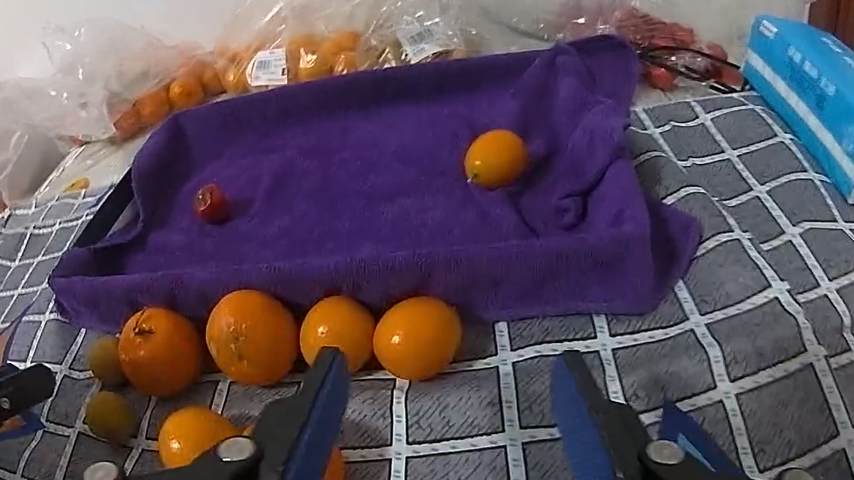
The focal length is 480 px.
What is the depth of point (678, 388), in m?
0.162
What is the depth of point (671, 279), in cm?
20.1
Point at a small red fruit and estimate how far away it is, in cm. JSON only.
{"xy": [211, 202], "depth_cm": 27.0}
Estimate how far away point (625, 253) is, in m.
0.182
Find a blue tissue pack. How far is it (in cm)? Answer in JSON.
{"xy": [832, 108], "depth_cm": 21.1}
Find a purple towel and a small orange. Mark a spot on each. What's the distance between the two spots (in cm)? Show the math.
Purple towel: pixel (363, 193), depth ~ 28.1 cm
Small orange: pixel (495, 158), depth ~ 24.7 cm
Gap across the image ~ 7.7 cm
Depth gap = 28.1 - 24.7 = 3.4 cm
Total distance = sqrt(gap across the image**2 + depth gap**2) = sqrt(7.7**2 + 3.4**2) = 8.4 cm
